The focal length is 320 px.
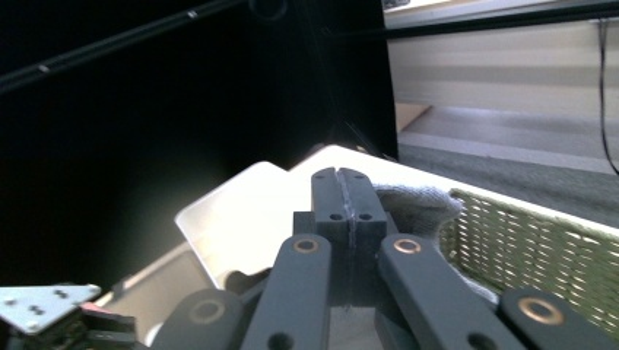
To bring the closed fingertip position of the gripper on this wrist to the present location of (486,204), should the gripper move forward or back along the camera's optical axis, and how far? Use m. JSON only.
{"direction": "forward", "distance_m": 0.195}

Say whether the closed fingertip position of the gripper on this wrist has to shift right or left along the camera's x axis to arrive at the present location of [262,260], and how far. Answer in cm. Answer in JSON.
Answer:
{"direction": "left", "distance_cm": 7.6}

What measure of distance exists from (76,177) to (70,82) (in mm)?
330

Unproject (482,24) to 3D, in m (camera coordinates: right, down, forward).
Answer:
(0.517, -0.446, 0.935)

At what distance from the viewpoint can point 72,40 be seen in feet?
3.383

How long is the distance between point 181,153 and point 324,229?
4.476 ft

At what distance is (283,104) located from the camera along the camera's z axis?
5.158 feet

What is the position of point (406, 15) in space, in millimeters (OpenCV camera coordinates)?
(460, -747, 1483)

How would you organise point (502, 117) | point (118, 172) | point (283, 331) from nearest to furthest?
point (283, 331)
point (118, 172)
point (502, 117)

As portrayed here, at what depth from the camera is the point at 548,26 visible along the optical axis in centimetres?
110.6

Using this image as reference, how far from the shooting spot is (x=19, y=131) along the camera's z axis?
3.297 ft

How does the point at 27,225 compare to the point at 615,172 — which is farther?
the point at 615,172

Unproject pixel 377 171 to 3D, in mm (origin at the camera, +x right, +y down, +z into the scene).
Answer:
(132, -5, 609)

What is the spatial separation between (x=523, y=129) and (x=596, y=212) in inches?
24.82

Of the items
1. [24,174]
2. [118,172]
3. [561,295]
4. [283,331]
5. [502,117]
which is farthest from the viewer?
[502,117]

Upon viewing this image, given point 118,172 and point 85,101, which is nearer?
point 85,101

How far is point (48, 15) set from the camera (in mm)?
985

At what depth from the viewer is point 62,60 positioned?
101.2 centimetres

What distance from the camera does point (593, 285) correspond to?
10.33 inches

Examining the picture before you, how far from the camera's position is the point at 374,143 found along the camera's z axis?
160.4 centimetres

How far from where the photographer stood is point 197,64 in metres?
1.283

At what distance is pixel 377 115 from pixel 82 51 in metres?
1.172

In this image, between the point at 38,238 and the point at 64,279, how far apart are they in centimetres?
19.2

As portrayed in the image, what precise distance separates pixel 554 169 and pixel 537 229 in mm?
1360

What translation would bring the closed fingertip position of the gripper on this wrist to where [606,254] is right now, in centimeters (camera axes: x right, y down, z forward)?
(21.9, 5.5, 12.9)

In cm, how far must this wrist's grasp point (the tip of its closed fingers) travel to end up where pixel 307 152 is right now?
162.8

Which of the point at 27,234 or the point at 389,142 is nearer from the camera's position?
the point at 27,234
